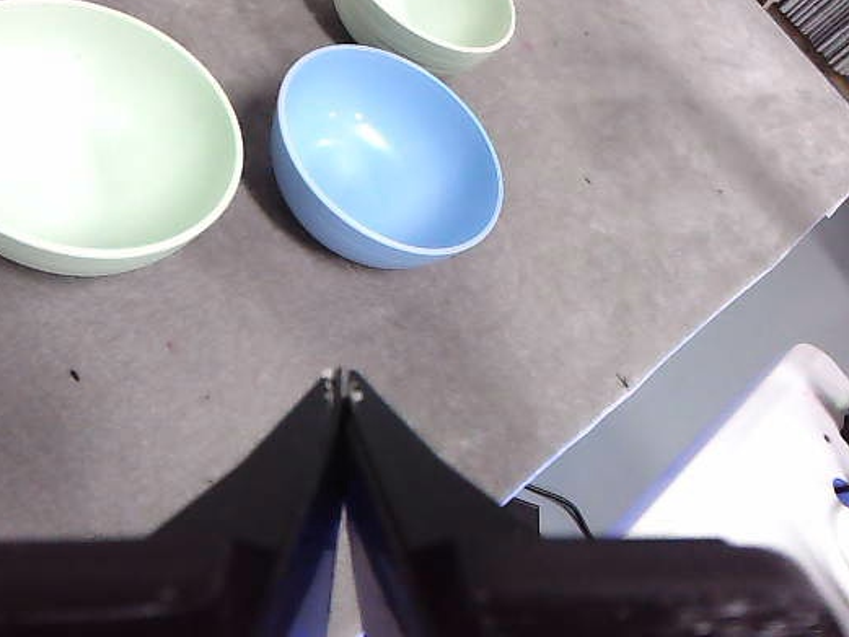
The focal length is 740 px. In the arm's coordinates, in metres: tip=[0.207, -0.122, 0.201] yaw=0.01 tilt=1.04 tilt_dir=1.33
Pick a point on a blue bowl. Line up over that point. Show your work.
Blue bowl: at (390, 176)
Where the gripper would land: (136, 606)
Error right in the picture: about 0.110 m
Error up in the picture: about 0.242 m
Picture right, in the arm's axes = (cos(yaw), sin(yaw)) = (cos(0.01), sin(0.01)) = (1.000, 0.010)
Picture up, in the arm's axes = (-sin(yaw), cos(yaw)) = (-0.010, 1.000)
Move = error right * picture right + error up * picture up = 0.110 * (1.000, 0.010) + 0.242 * (-0.010, 1.000) = (0.108, 0.243) m
New position = tip + move = (0.207, -0.122) + (0.108, 0.243) = (0.315, 0.121) m
Distance to move = sqrt(0.108^2 + 0.243^2) = 0.266 m
Lined up to begin with (within 0.02 m)? 0.266 >= 0.02, so no
